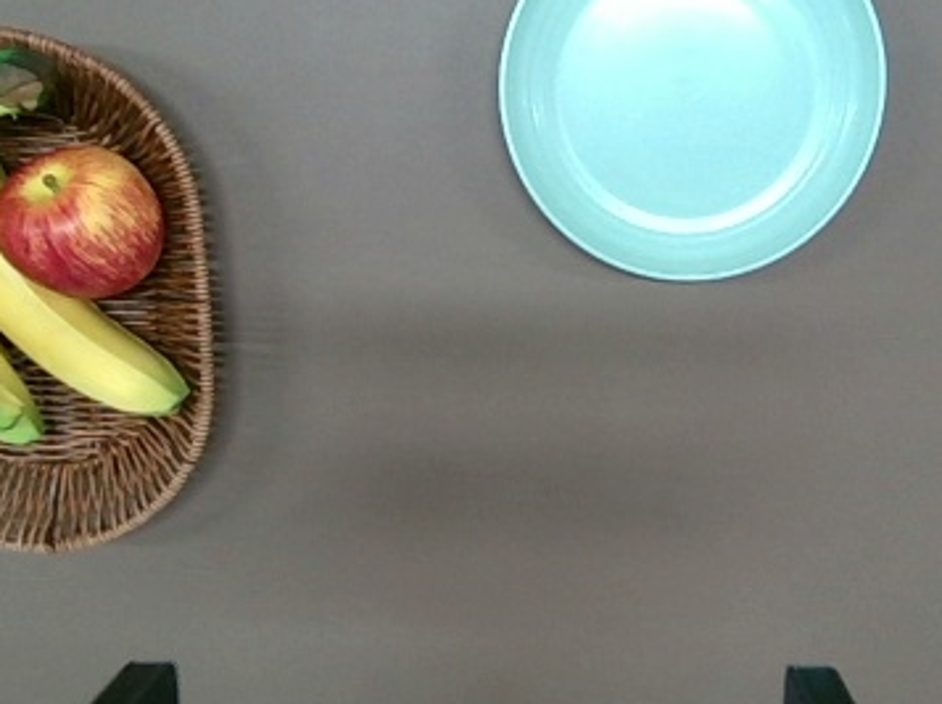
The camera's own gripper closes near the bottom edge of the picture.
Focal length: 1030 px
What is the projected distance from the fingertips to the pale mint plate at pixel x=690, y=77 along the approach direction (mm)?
Estimated 388 mm.
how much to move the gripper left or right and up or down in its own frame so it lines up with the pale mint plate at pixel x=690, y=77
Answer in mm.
It's 83 mm right and 147 mm up.
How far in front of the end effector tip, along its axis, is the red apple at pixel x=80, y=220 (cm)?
About 33.0 cm.
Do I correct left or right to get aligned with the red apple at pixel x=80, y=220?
I'd say left.
